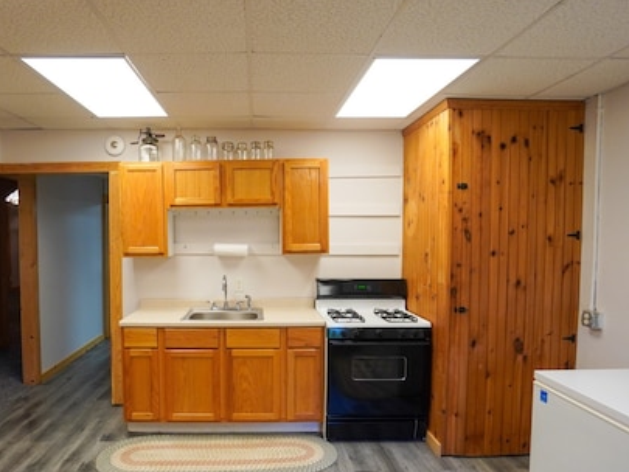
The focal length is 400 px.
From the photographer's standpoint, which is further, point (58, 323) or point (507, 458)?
point (58, 323)

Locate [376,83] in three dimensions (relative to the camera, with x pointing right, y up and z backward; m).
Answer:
(0.36, 0.96, -2.73)

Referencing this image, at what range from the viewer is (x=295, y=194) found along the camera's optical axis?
336 centimetres

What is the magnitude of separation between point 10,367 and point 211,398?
308cm

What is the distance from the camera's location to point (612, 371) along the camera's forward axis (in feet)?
7.05

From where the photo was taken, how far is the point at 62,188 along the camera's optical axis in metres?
4.37

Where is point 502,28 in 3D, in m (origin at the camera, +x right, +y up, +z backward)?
(0.83, 0.94, -2.08)

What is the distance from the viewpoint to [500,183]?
9.80 ft

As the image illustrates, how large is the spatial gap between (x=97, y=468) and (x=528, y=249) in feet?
10.8

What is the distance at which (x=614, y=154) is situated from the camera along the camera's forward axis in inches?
113

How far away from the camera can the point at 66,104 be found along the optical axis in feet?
9.00

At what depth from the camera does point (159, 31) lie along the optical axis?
1864 millimetres

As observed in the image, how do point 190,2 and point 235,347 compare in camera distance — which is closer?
point 190,2

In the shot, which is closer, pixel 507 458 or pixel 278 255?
pixel 507 458

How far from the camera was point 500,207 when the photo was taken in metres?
2.98

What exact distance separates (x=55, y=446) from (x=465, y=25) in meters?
3.63

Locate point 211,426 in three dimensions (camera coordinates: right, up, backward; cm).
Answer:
(-82, -150, -295)

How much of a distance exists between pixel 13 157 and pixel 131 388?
2321mm

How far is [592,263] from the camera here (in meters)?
2.96

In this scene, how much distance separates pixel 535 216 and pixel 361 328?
1405 millimetres

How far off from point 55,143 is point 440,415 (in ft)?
12.6

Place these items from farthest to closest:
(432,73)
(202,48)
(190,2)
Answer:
(432,73) > (202,48) > (190,2)

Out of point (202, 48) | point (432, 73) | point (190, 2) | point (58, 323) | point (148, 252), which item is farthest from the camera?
point (58, 323)
